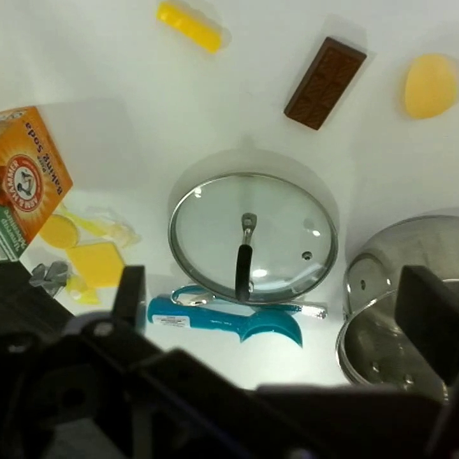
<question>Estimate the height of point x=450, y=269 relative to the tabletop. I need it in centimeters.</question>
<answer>8.1</answer>
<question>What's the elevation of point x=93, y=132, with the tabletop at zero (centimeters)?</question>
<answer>0.0</answer>
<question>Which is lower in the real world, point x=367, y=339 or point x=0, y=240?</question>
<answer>point x=367, y=339</answer>
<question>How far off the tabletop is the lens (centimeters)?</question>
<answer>37.8</answer>
